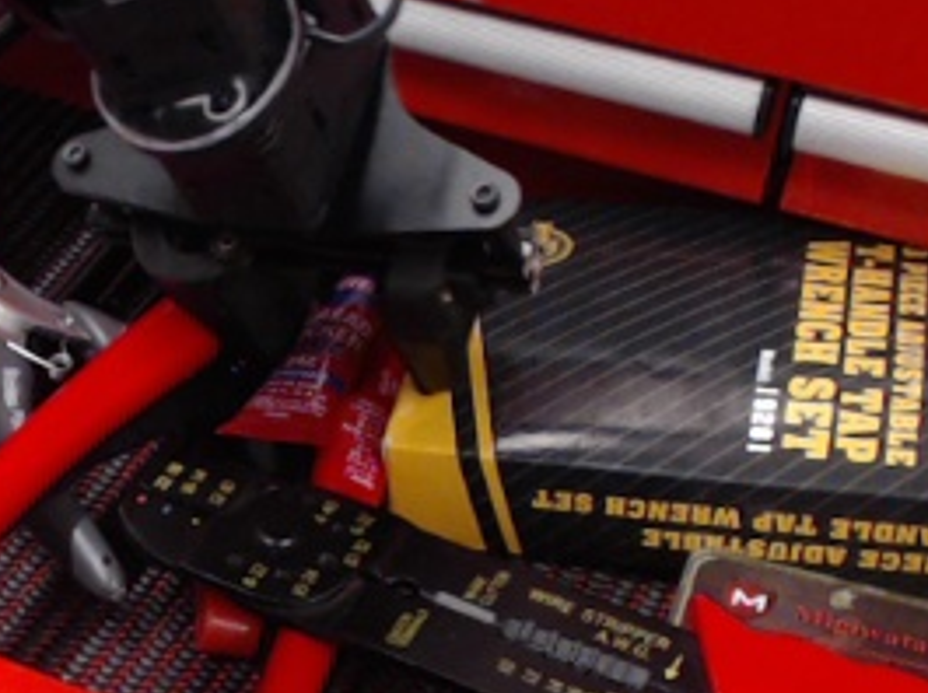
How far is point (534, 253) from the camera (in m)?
0.421
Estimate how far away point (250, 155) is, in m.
0.394
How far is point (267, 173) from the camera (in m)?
0.399
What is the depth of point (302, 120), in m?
0.398
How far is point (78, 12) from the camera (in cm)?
35.7
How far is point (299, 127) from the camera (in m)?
0.398
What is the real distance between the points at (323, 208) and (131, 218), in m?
0.059
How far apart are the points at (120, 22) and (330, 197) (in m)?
0.071
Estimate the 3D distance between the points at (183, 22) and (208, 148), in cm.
2.6
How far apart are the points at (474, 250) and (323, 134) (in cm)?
4.0
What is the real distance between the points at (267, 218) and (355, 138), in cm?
2.4
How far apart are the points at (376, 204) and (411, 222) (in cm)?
0.9
